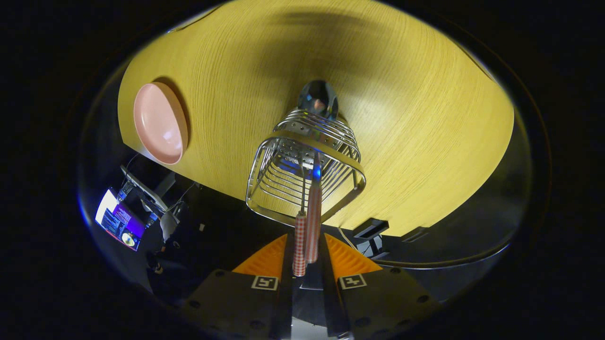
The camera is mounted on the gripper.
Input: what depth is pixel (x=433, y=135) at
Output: 14.4 cm
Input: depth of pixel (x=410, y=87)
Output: 11.3 cm
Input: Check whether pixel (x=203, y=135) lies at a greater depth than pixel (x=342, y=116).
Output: Yes
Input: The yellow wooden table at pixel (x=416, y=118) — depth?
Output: 13.8 cm
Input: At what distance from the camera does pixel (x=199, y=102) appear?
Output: 16.8 cm
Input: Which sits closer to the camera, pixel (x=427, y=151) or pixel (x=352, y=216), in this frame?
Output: Pixel (x=427, y=151)
